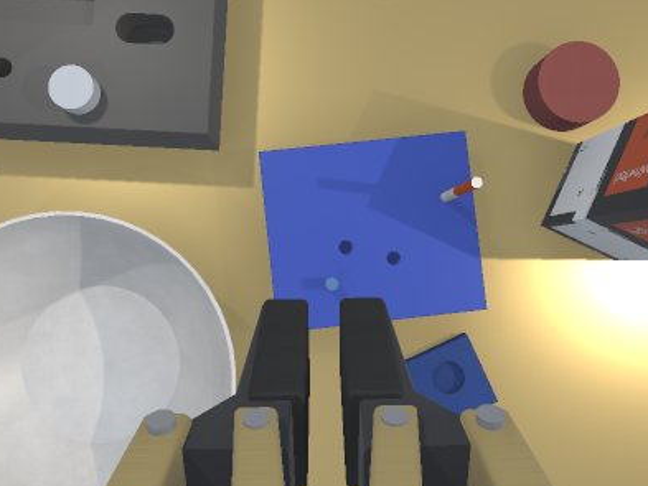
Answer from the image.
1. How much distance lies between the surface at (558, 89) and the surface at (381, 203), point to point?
~126 mm
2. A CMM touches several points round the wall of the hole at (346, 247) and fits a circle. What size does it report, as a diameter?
~8 mm
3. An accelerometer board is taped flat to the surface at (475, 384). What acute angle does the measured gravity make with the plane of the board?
~90°
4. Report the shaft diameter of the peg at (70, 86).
~23 mm
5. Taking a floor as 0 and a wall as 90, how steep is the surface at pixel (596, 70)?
~0°
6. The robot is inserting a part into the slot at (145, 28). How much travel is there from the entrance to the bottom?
~22 mm
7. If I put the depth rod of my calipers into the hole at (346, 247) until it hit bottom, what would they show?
~9 mm
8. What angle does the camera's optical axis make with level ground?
~87°
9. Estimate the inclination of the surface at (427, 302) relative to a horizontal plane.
~0°
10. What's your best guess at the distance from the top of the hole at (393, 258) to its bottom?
~9 mm
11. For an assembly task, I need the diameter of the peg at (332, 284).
~7 mm
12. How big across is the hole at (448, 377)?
~20 mm
